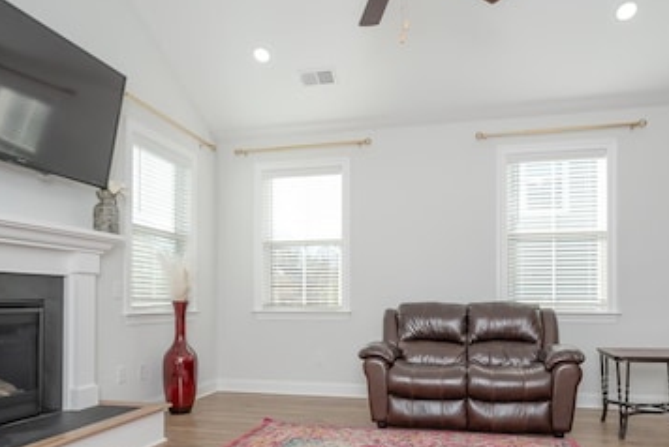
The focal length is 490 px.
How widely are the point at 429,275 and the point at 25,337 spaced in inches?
133

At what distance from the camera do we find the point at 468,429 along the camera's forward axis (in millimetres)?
3510

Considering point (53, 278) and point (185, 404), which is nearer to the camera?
point (53, 278)

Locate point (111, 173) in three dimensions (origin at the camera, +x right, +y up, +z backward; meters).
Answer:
(-1.70, 0.35, -3.95)

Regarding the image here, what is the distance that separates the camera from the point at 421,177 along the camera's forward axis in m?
5.01

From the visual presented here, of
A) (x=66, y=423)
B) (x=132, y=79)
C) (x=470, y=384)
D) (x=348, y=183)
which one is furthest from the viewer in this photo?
(x=348, y=183)

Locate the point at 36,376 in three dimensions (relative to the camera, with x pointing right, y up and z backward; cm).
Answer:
(-189, -99, -311)

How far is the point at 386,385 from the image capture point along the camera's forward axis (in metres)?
3.63

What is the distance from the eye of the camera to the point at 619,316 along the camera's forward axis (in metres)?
4.34

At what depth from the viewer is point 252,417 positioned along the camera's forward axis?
3.93 meters

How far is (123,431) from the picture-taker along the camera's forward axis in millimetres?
2983

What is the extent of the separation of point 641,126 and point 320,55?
2929 mm

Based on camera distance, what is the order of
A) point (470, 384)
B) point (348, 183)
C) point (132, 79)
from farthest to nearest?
1. point (348, 183)
2. point (132, 79)
3. point (470, 384)

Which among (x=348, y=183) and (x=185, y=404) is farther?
(x=348, y=183)

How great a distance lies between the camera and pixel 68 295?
11.0ft

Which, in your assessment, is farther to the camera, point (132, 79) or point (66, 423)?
point (132, 79)

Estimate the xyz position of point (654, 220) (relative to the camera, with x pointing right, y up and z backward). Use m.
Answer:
(2.89, 0.00, -4.40)

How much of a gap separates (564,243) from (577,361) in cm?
153

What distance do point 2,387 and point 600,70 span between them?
5009 mm

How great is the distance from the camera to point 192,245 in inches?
197

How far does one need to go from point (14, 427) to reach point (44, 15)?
2.58 m

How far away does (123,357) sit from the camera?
389 cm

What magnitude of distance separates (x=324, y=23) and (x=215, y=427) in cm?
332
